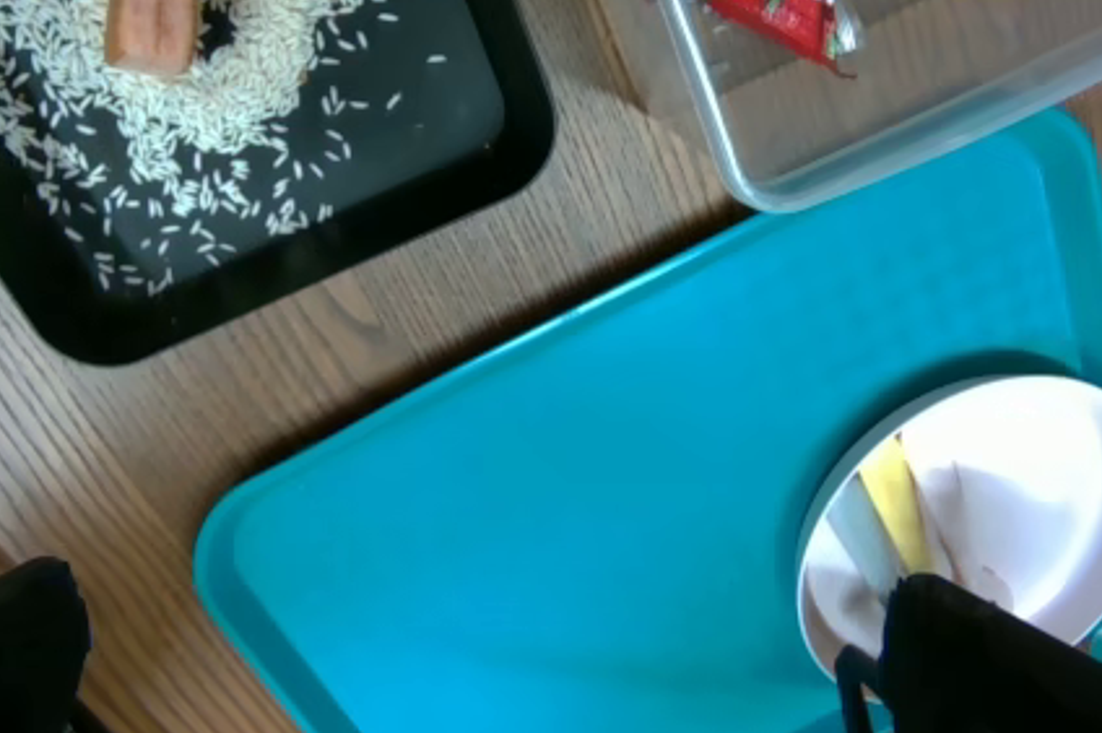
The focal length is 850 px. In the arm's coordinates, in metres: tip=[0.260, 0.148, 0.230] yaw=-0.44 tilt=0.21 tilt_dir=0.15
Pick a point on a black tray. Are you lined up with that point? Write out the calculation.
Black tray: pixel (417, 183)
Where the gripper would land: (376, 187)
Offset right in the image ~ 0.015 m
Offset up in the image ~ 0.001 m
Image right, in the arm's axes = (cos(yaw), sin(yaw)) = (cos(-0.44), sin(-0.44)) = (0.905, -0.426)
Image up, in the arm's axes = (-sin(yaw), cos(yaw)) = (0.426, 0.905)
Move = offset right * image right + offset up * image up = 0.015 * (0.905, -0.426) + 0.001 * (0.426, 0.905) = (0.014, -0.005) m
New position = tip + move = (0.260, 0.148) + (0.014, -0.005) = (0.274, 0.143) m
Distance to move = sqrt(0.014**2 + (-0.005)**2) = 0.015 m
Lined up (within 0.02 m)? 0.015 < 0.02, so yes
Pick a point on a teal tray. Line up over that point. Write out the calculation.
Teal tray: pixel (497, 578)
Where the gripper would land: (376, 187)
Offset right in the image ~ 0.050 m
Offset up in the image ~ -0.181 m
Image right, in the arm's axes = (cos(yaw), sin(yaw)) = (cos(-0.44), sin(-0.44)) = (0.905, -0.426)
Image up, in the arm's axes = (-sin(yaw), cos(yaw)) = (0.426, 0.905)
Move = offset right * image right + offset up * image up = 0.050 * (0.905, -0.426) + (-0.181) * (0.426, 0.905) = (-0.032, -0.185) m
New position = tip + move = (0.260, 0.148) + (-0.032, -0.185) = (0.228, -0.037) m
Distance to move = sqrt((-0.032)**2 + (-0.185)**2) = 0.188 m
Lined up to begin with (within 0.02 m)? 0.188 >= 0.02, so no
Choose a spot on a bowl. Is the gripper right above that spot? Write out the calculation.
Bowl: pixel (1030, 448)
Where the gripper would land: (376, 187)
Offset right in the image ~ 0.306 m
Offset up in the image ~ -0.130 m
Image right, in the arm's axes = (cos(yaw), sin(yaw)) = (cos(-0.44), sin(-0.44)) = (0.905, -0.426)
Image up, in the arm's axes = (-sin(yaw), cos(yaw)) = (0.426, 0.905)
Move = offset right * image right + offset up * image up = 0.306 * (0.905, -0.426) + (-0.130) * (0.426, 0.905) = (0.222, -0.248) m
New position = tip + move = (0.260, 0.148) + (0.222, -0.248) = (0.482, -0.100) m
Distance to move = sqrt(0.222**2 + (-0.248)**2) = 0.333 m
Lined up (within 0.02 m)? 0.333 >= 0.02, so no
